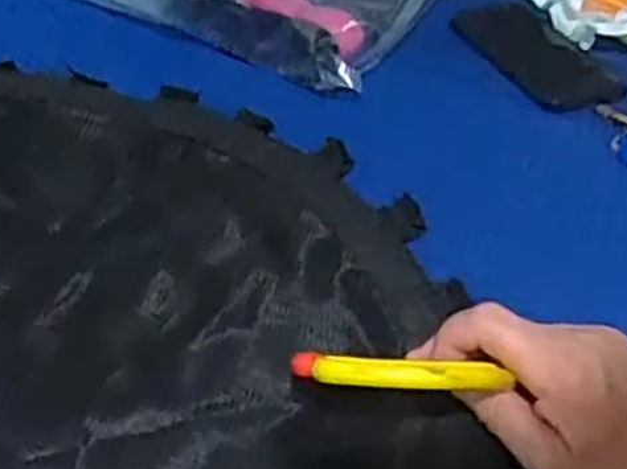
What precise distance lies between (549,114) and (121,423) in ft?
1.351

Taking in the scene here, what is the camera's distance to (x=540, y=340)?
0.476m

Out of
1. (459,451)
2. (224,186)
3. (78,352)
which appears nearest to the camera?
(459,451)

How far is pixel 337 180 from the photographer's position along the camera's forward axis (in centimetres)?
68.8

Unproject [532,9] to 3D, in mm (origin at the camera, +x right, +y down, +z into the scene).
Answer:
(196, -204, 857)

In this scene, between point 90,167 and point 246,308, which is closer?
point 246,308

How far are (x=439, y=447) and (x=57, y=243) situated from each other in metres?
0.299

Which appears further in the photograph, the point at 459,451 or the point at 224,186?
the point at 224,186

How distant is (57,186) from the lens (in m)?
0.671

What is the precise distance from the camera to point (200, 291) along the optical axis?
593 mm

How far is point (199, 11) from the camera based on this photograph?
81.7 cm

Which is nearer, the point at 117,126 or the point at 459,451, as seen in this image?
the point at 459,451

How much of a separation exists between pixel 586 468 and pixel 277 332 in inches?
7.58

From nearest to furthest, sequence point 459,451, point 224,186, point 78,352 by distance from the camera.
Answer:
point 459,451
point 78,352
point 224,186

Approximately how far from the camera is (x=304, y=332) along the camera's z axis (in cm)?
56.9

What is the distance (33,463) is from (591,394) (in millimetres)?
292

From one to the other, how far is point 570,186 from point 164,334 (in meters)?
0.324

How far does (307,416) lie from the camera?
0.515 metres

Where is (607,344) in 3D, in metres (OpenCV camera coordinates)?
(0.148, 0.055, 0.484)

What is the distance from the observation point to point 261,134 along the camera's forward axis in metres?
0.718

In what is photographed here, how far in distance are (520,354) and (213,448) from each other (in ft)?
0.559

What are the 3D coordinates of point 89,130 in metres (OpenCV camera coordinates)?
(-0.174, -0.081, 0.704)

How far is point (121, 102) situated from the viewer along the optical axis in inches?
29.12
